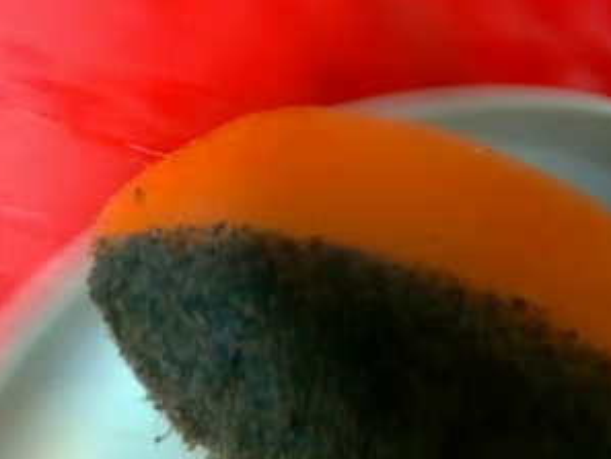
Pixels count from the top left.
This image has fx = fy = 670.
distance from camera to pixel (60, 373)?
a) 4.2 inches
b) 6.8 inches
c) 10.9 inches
a
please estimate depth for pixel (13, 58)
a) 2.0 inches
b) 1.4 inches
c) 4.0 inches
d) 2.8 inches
c
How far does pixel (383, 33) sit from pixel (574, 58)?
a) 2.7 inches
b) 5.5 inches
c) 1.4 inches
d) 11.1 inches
c
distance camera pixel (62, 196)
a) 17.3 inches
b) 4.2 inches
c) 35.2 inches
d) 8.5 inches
b
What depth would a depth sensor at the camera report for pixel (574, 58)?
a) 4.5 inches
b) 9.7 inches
a
